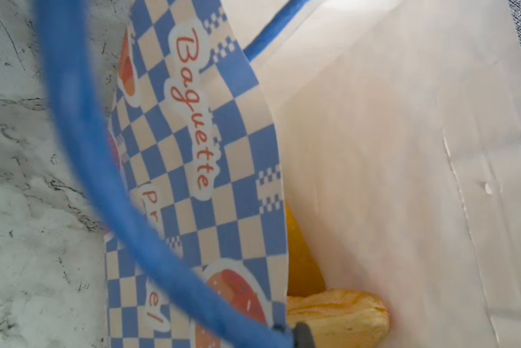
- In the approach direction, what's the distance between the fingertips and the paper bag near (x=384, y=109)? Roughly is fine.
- About 13 cm.
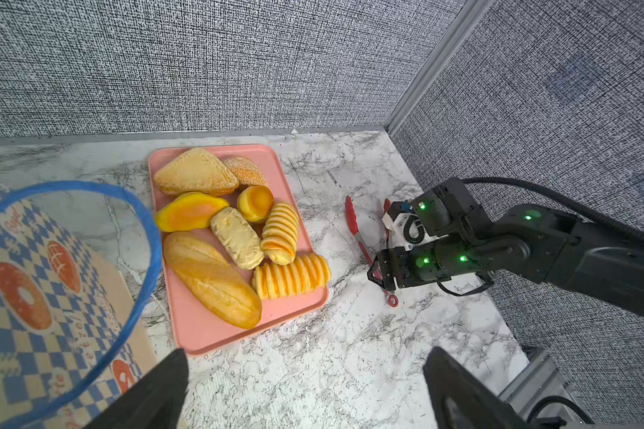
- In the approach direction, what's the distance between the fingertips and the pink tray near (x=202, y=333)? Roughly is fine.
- About 20 cm.
